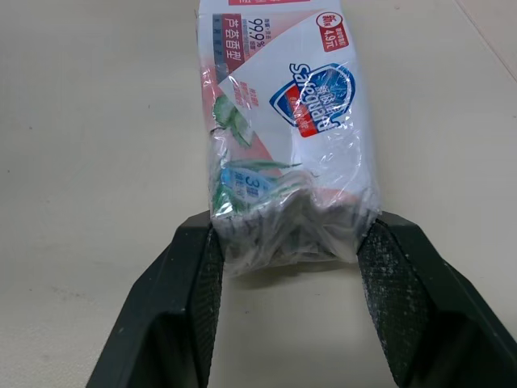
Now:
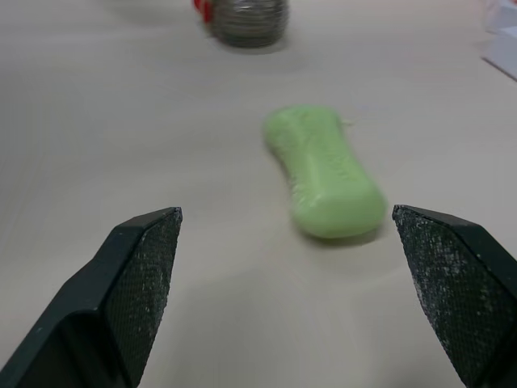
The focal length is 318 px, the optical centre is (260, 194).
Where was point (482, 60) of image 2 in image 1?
out of view
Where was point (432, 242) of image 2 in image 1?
on the gripper
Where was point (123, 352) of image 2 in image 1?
on the gripper
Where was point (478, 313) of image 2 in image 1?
on the gripper
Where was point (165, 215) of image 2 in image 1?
on the gripper
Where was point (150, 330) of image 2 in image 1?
on the gripper
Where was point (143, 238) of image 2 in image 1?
on the gripper
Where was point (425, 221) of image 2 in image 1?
on the gripper
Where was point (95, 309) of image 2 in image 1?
on the gripper
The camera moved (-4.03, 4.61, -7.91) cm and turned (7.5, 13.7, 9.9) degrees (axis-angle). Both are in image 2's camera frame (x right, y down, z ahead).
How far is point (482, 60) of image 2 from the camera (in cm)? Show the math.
In image 1: out of view, so can't triangulate
Depth: about 30.1 cm
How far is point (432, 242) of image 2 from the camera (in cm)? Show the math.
In image 1: it moves with the camera, so can't triangulate
Depth: about 8.2 cm
